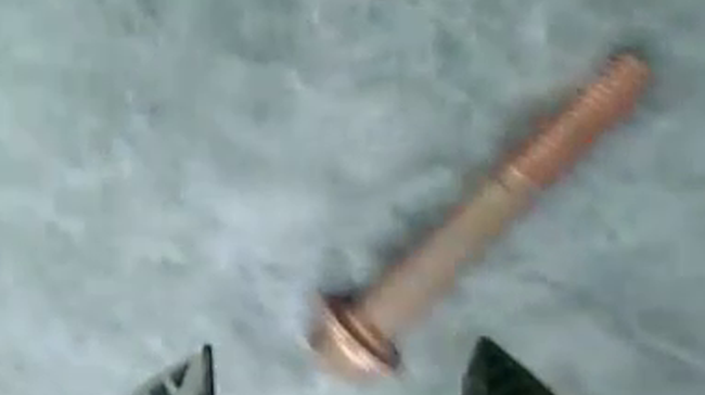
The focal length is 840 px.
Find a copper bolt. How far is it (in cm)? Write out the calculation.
Pixel: (477, 212)
Endpoints: (321, 360), (639, 101)
Apparent size = √((639 − 321)² + (360 − 101)²) = 410 px
True size ≈ 7.2 cm
Depth = focal length × true size / apparent size = 840 × 7.2 / 410 = 14.8 cm
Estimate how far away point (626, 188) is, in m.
0.149
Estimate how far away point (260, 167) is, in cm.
14.3
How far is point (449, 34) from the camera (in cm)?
13.5
